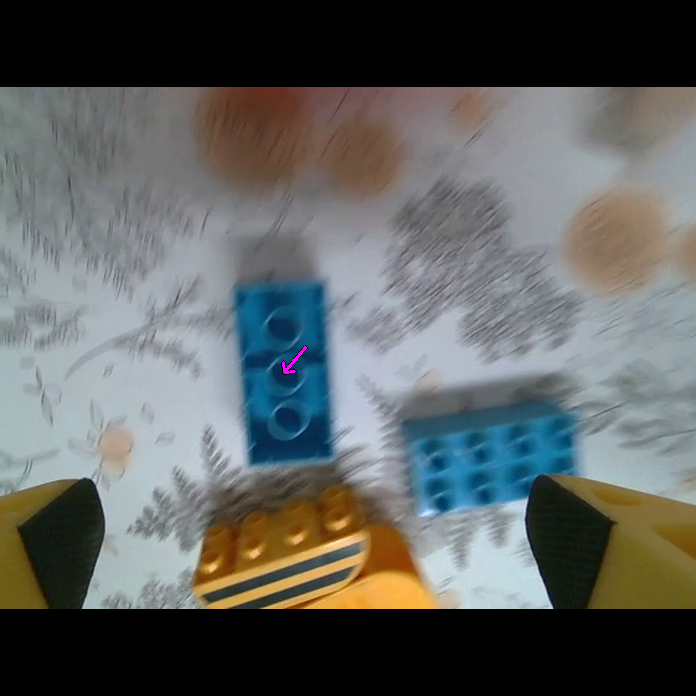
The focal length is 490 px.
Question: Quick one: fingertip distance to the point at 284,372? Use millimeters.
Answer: 74

